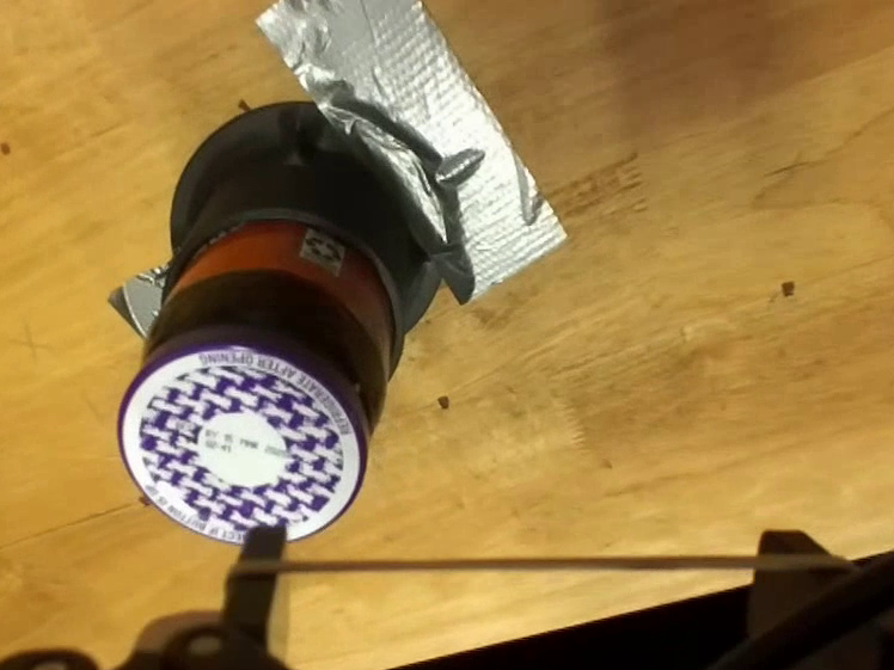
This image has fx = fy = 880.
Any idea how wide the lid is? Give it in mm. 63 millimeters
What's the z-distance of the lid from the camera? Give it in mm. 223 millimeters
